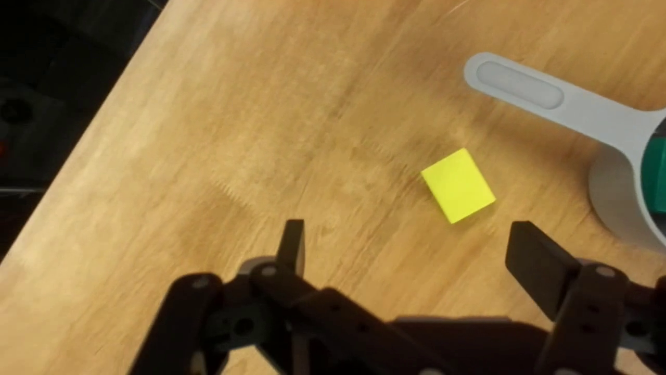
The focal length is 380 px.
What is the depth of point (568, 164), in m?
0.23
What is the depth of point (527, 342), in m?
0.09
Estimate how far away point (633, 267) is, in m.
0.23
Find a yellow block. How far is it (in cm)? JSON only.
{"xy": [458, 186], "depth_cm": 21.2}
